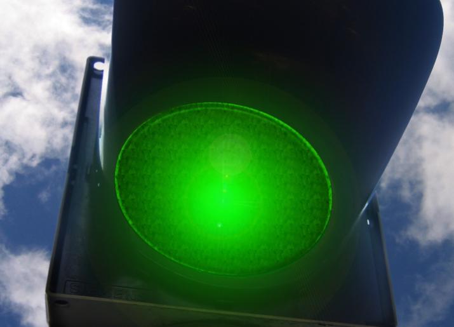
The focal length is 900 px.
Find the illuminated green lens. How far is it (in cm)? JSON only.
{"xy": [223, 188], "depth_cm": 81.0}
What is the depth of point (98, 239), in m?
0.891
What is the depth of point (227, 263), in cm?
82.1
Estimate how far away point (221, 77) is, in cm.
75.1
